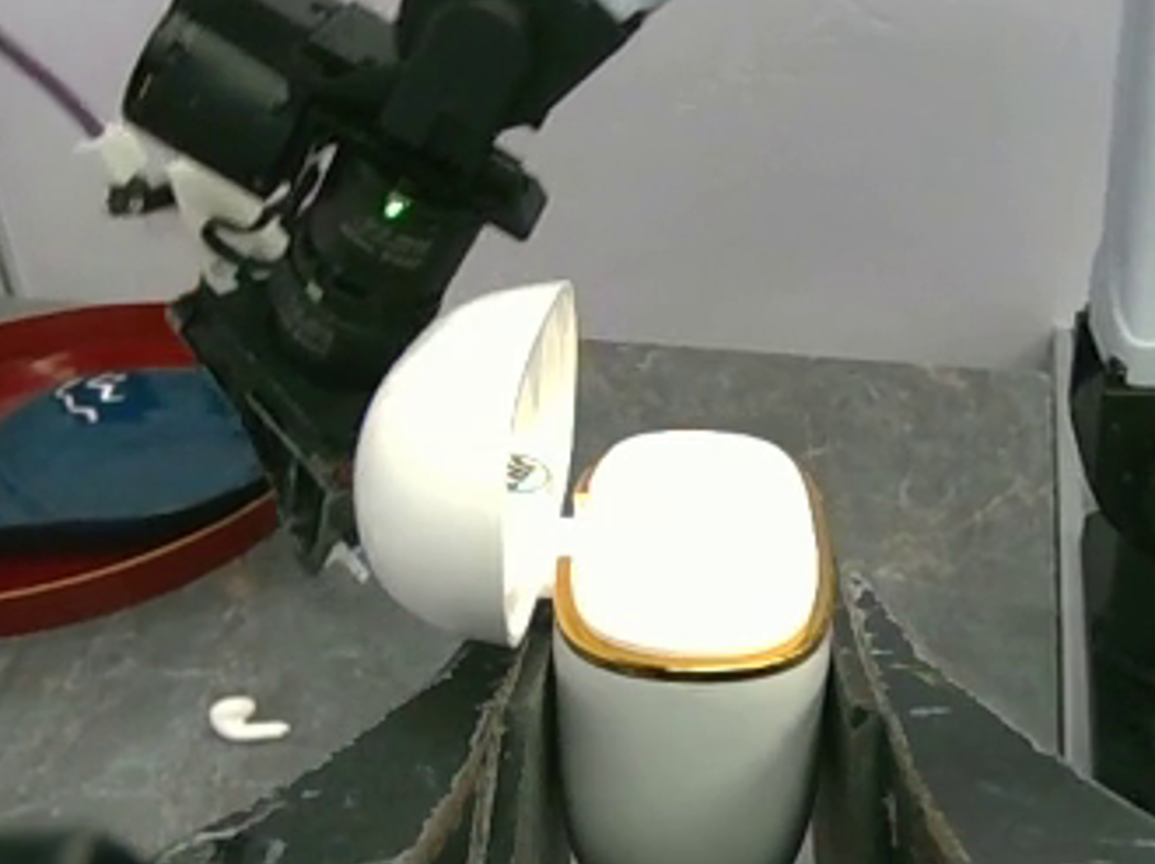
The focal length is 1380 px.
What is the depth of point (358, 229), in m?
0.459
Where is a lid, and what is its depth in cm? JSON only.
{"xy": [467, 432], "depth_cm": 11.9}
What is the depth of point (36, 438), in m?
0.685
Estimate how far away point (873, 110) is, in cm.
78.1
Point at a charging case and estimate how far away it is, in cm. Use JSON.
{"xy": [684, 571], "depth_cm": 11.2}
